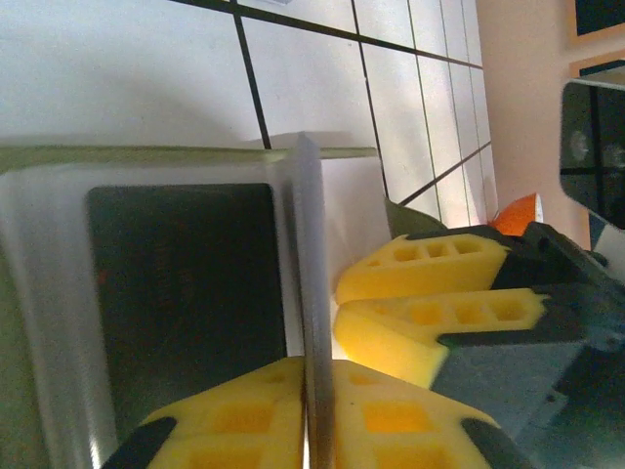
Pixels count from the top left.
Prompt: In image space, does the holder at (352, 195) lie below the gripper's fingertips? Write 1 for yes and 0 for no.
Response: 0.

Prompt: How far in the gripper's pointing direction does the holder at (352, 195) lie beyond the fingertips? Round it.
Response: 11 cm.

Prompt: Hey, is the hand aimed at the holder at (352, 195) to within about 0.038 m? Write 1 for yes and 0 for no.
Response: 1

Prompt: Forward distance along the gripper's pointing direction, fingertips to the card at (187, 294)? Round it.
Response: 2 cm.

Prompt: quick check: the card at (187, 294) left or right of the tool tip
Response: Left.

